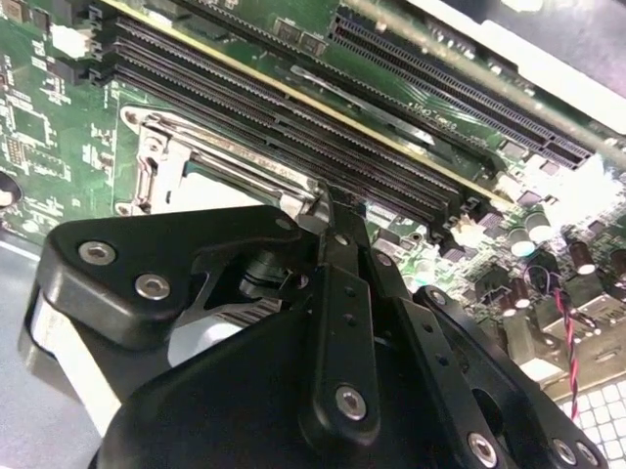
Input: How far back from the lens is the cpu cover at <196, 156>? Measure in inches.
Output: The depth is 6.1 in.
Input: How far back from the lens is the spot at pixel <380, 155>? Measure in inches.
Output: The depth is 5.6 in.
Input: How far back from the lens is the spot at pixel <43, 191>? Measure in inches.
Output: The depth is 7.6 in.
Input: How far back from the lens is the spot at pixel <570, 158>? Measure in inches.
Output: The depth is 4.7 in.
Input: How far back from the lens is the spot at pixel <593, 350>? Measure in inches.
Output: The depth is 6.2 in.
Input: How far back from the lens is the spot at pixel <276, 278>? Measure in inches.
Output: The depth is 4.3 in.
